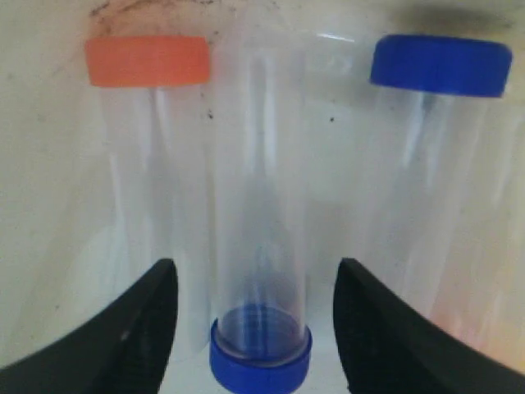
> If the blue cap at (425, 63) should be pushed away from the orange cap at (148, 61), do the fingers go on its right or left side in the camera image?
left
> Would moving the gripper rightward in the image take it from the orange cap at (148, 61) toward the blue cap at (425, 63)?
yes
